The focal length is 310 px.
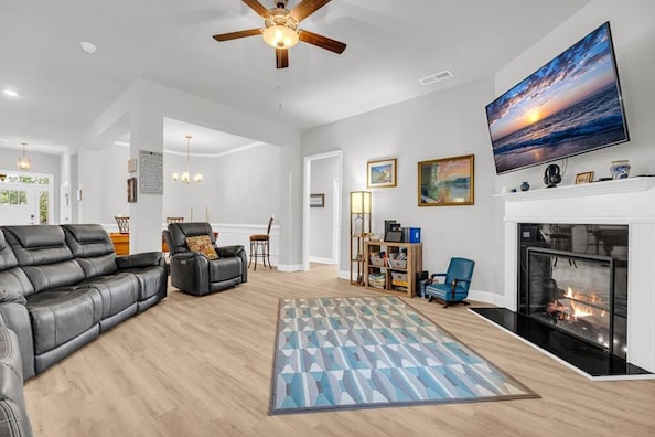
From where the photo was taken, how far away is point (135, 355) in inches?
92.4

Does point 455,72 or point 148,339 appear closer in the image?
point 148,339

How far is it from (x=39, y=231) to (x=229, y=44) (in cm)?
268

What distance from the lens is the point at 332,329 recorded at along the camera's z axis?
9.71ft

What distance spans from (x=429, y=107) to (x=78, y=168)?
7.48 meters

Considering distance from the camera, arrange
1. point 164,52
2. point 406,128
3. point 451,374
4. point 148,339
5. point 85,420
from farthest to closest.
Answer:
point 406,128 → point 164,52 → point 148,339 → point 451,374 → point 85,420

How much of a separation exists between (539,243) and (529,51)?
206cm

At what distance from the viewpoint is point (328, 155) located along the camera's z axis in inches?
236

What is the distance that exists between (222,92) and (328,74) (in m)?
1.63

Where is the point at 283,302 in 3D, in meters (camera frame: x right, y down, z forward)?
(-0.56, 1.08, 3.90)

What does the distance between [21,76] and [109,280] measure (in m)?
3.43

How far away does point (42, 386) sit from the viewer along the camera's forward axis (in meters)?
1.90

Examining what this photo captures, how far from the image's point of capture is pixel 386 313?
3497 mm

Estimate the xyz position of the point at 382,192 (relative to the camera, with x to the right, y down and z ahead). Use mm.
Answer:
(903, -428, 5146)

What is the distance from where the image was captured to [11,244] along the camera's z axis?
267 centimetres

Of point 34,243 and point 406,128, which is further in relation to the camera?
point 406,128

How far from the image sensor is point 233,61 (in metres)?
3.60

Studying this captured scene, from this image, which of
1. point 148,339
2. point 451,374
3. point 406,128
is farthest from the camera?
point 406,128

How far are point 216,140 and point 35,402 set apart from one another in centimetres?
633

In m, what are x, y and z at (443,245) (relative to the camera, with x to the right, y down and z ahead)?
(1.66, 0.39, 4.43)

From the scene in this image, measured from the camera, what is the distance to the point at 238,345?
2571 millimetres

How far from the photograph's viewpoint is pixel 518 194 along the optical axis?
10.9ft

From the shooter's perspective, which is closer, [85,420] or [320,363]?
[85,420]
